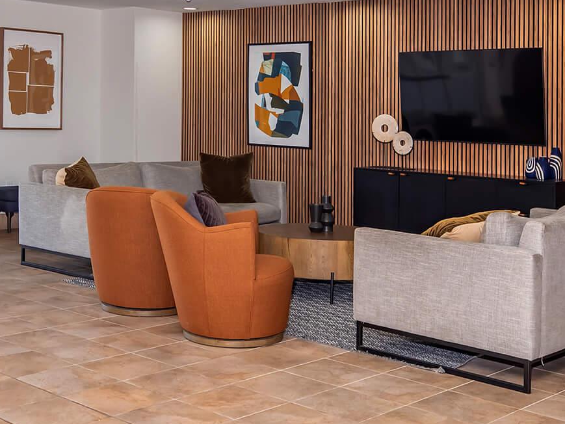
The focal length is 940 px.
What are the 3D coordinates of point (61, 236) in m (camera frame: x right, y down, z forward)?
(-1.90, 0.21, 7.96)

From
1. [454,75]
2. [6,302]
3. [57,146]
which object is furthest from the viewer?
[57,146]

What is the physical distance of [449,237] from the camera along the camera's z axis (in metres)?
5.41

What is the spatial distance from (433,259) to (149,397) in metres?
1.76

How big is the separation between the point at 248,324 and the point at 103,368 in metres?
0.97

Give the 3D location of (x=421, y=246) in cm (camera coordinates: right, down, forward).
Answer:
(77, 19, 541)

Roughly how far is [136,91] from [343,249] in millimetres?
4572

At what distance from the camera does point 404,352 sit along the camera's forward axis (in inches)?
229

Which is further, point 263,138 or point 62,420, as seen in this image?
point 263,138

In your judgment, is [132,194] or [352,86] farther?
[352,86]

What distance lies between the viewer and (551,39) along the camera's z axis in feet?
27.9

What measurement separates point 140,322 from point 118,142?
16.4 feet

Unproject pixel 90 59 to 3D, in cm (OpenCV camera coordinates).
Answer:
(-232, -183, 1109)

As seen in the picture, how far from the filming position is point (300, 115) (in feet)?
33.5

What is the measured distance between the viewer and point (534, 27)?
858 centimetres

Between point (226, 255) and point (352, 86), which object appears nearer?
point (226, 255)

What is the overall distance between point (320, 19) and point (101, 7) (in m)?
2.63

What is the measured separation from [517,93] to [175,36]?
4326mm

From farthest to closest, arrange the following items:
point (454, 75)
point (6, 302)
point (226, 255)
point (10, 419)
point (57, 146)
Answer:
point (57, 146) → point (454, 75) → point (6, 302) → point (226, 255) → point (10, 419)

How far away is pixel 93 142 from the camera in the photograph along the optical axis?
11.2 metres

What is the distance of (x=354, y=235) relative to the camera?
645cm

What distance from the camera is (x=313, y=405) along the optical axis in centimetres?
471

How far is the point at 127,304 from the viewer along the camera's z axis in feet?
21.5
